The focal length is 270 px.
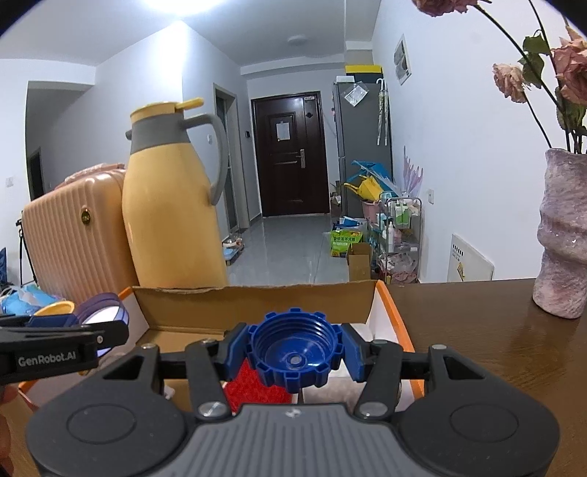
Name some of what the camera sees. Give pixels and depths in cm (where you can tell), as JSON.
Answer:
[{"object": "dark door", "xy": [289, 154], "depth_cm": 427.4}, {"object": "table", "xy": [495, 352], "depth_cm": 24.1}, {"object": "tall grey cupboard", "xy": [361, 146], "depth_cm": 254.6}, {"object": "shiny grey floor", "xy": [286, 252], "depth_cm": 309.3}, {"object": "walls", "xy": [458, 154], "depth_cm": 103.9}, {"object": "bright light", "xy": [172, 7]}]

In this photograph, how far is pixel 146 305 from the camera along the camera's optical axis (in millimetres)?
336

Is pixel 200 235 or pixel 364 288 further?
pixel 200 235

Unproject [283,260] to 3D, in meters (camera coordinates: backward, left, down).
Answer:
(-2.877, 0.122, -0.048)

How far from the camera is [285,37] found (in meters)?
2.693

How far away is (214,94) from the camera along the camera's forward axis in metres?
2.820

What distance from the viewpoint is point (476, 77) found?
0.684 metres

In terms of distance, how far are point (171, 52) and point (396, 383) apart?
10.363 ft

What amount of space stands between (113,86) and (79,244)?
3.214 metres

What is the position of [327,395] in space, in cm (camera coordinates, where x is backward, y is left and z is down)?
(-19.8, -2.6, 10.3)

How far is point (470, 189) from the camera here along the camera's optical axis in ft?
3.196

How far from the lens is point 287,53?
127.53 inches

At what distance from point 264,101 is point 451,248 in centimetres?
408.8

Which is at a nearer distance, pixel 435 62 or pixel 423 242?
pixel 435 62

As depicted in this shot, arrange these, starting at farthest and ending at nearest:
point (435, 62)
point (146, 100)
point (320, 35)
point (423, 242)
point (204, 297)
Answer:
point (320, 35) > point (146, 100) > point (423, 242) > point (435, 62) > point (204, 297)

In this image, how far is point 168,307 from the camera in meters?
0.333

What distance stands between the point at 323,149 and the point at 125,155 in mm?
2982

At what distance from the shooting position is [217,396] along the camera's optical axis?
6.2 centimetres
